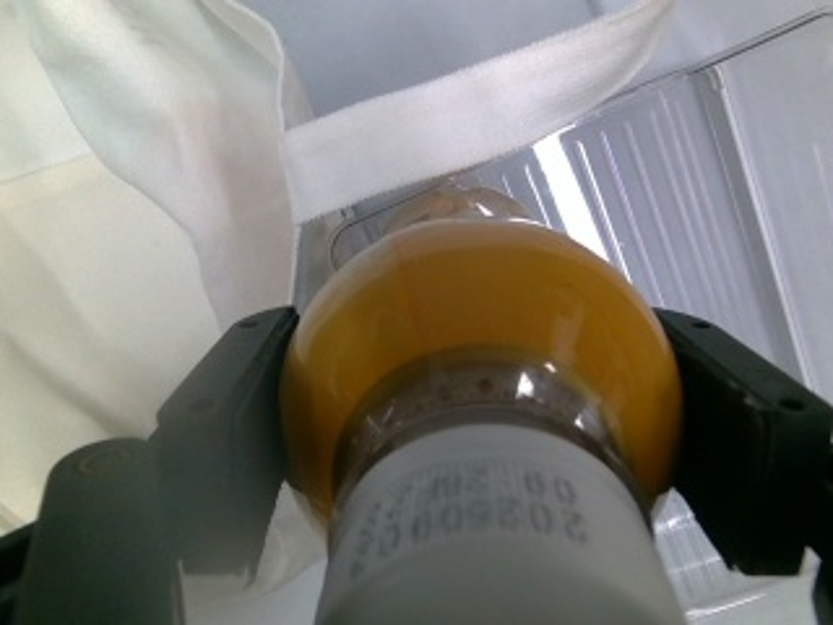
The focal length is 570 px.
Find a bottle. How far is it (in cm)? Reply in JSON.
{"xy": [482, 378], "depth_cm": 7.0}
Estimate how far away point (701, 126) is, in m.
0.226
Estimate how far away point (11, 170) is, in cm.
24.0
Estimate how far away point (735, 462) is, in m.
0.075
